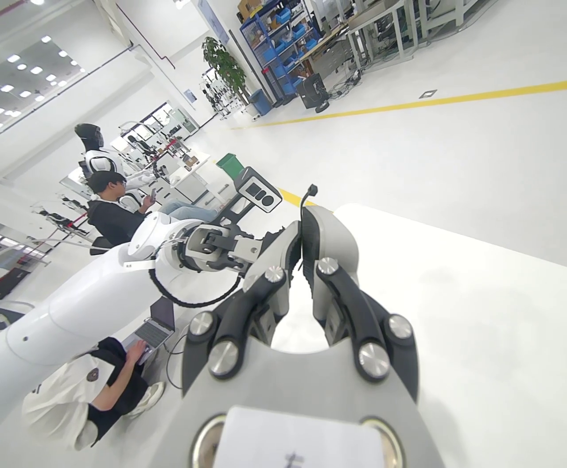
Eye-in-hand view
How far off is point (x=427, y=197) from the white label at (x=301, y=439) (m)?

1.51 meters

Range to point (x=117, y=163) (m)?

2.06 meters

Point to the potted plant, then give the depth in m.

(x=223, y=62), 4.29 meters

